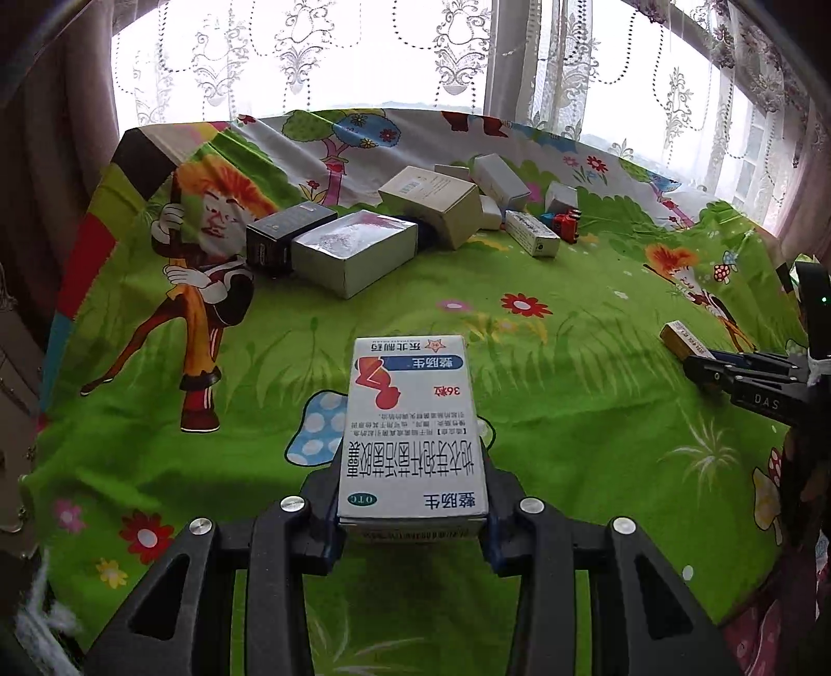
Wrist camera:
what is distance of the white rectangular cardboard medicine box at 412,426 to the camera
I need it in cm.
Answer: 9.1 cm
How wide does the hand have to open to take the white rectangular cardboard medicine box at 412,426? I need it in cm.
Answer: 3.9 cm
